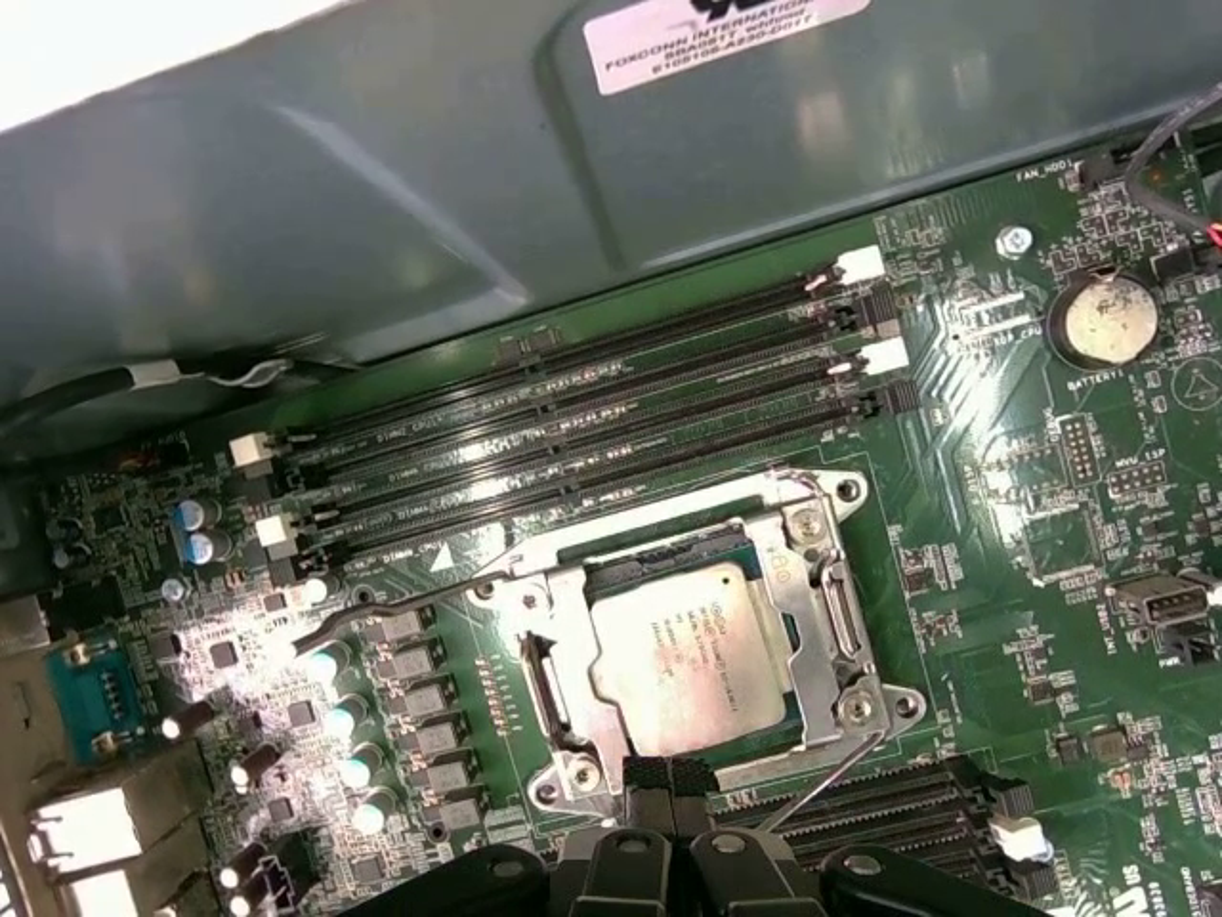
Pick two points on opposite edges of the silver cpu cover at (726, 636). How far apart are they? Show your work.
Physical span ≈ 8.3 cm
Edge pixels: (532, 688), (859, 602)
Span in the image = √((859 − 532)² + (688 − 602)²) = 338 px
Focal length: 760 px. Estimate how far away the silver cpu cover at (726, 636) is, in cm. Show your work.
Depth = focal length × physical span ÷ span in the image = 760 × 8.3 ÷ 338 = 18.7 cm
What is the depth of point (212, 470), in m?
0.20
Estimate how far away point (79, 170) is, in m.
0.07
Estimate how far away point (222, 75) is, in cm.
6.1
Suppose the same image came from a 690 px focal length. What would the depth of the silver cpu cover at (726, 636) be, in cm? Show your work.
Depth = focal length × physical span ÷ span in the image = 690 × 8.3 ÷ 338 = 16.9 cm
